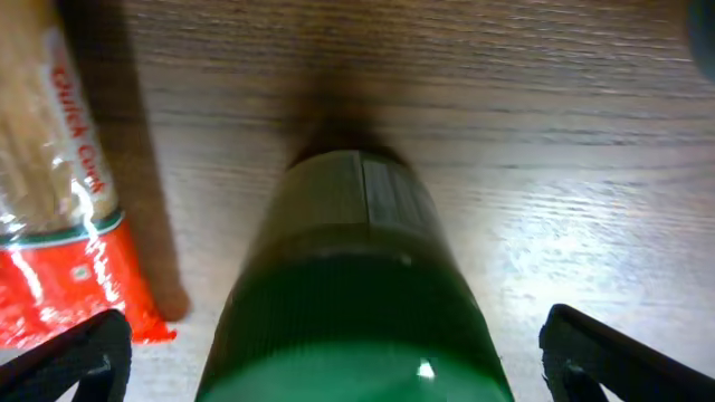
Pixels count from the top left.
(1) If a tool must reach the pasta packet at column 66, row 223 from the side facing the ungrasped green-lidded jar at column 358, row 269, is that left or right, from the camera's view?
Solution: right
(2) If the camera image were accidentally flipped horizontally once, which side of the gripper would the pasta packet at column 66, row 223 be on, left or right?
Solution: right
(3) First claim: the ungrasped green-lidded jar at column 358, row 269 is not nearer the camera than the pasta packet at column 66, row 223. Second claim: the pasta packet at column 66, row 223 is not nearer the camera than the ungrasped green-lidded jar at column 358, row 269. Which is mistaken, the second claim or the first claim?
Solution: the first claim
